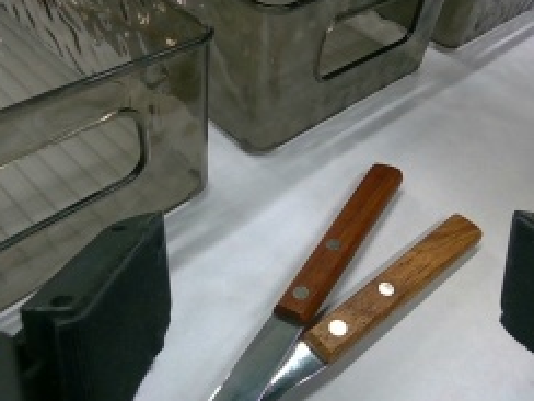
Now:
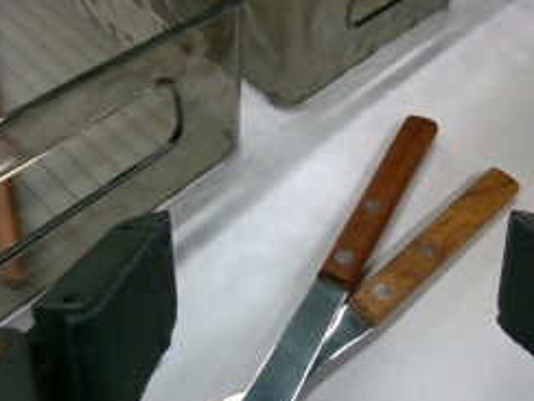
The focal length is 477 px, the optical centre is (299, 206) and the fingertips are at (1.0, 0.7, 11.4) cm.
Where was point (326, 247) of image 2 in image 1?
[285, 284]
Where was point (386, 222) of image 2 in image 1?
[346, 262]
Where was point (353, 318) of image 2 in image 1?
[307, 355]
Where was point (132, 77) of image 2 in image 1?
[94, 104]
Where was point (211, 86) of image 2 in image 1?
[176, 122]
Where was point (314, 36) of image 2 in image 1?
[282, 86]
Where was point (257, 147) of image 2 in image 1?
[224, 189]
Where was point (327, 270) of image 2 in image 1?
[282, 305]
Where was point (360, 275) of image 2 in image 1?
[317, 312]
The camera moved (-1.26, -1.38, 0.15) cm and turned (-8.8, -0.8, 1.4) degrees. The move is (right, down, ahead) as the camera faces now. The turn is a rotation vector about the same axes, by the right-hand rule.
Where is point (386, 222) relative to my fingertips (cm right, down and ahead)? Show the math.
In image 1: (346, 262)
Lens distortion: small
Corrected for the turn = (346, 262) rotated by (8.8, 0.8, -1.4) degrees = (353, 187)
Parallax in y = 187 − 222 = -35 px
Pixels from centre = 187 − 206 = -19 px
Depth = (focal length × move down − pixels from centre × move ahead) / parallax = (477 × (-1.38) − (-19) × 0.15) / (-35) = (-658.26 − (-2.85)) / (-35) = -655.41 / (-35) = 18.7 cm
Right of the camera = (x − centre x) × depth / focal length = (386 − 299) × 18.7 / 477 = 3.4 cm
Down from the camera = (y − centre y) × depth / focal length = (222 − 206) × 18.7 / 477 = 0.6 cm
From the fingertips = (right, down, depth) − fingertips = (3.4, 0.6, 18.7) − (1.0, 0.7, 11.4) = (2.4, -0.1, 7.3) cm
Between the fingers? no
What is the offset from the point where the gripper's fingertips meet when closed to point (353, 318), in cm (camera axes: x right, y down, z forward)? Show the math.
In image 1: (307, 355)
Lens distortion: small
Corrected for the turn = (307, 355) rotated by (8.8, 0.8, -1.4) degrees = (316, 277)
Parallax in y = 277 − 318 = -41 px
Pixels from centre = 277 − 206 = 71 px
Depth = (focal length × move down − pixels from centre × move ahead) / parallax = (477 × (-1.38) − 71 × 0.15) / (-41) = (-658.26 − 10.65) / (-41) = -668.91 / (-41) = 16.3 cm
Right of the camera = (x − centre x) × depth / focal length = (353 − 299) × 16.3 / 477 = 1.8 cm
Down from the camera = (y − centre y) × depth / focal length = (318 − 206) × 16.3 / 477 = 3.8 cm
From the fingertips = (right, down, depth) − fingertips = (1.8, 3.8, 16.3) − (1.0, 0.7, 11.4) = (0.8, 3.1, 4.9) cm
Between the fingers? no
